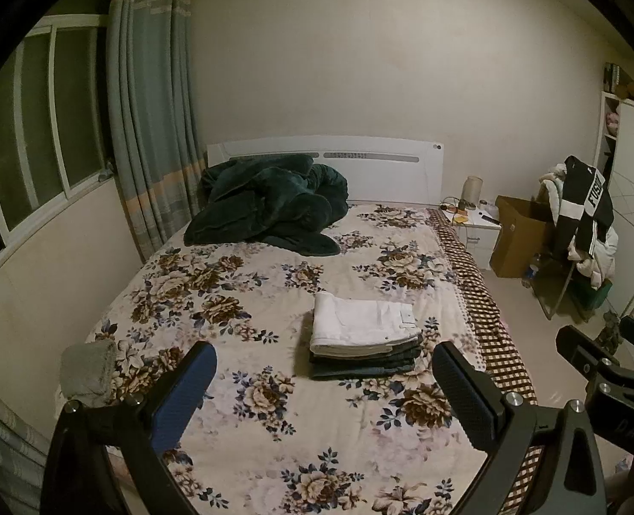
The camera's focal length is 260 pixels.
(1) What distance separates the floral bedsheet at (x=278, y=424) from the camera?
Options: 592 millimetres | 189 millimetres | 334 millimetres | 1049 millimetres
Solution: 592 millimetres
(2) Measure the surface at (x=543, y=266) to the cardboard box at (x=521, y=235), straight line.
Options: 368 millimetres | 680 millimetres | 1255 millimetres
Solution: 368 millimetres
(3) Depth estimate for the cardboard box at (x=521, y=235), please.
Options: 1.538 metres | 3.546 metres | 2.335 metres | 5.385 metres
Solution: 1.538 metres
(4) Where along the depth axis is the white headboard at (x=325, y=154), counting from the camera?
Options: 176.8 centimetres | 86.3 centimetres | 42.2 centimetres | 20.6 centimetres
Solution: 176.8 centimetres
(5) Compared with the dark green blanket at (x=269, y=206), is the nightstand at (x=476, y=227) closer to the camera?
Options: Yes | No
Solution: No
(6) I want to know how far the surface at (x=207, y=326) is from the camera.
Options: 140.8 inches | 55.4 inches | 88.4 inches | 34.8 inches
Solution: 34.8 inches
